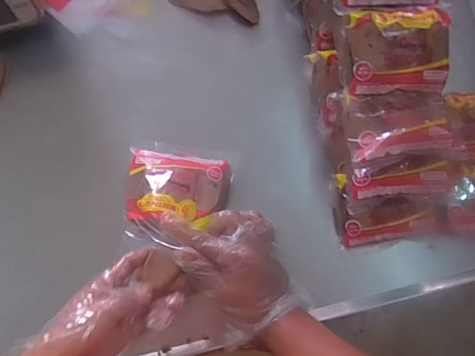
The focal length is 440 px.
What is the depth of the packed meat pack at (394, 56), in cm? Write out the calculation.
Endpoints: (336, 50), (449, 50)
Physical size ≈ 13.3 cm
Size in pixels = 449 - 336 = 113 px
Distance from the camera = focal length * physical size / size in pixels = 440 * 13.3 / 113 = 51.8 cm
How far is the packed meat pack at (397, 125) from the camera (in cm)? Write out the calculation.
Endpoints: (342, 127), (452, 127)
Physical size ≈ 13.2 cm
Size in pixels = 452 - 342 = 110 px
Distance from the camera = focal length * physical size / size in pixels = 440 * 13.2 / 110 = 52.8 cm
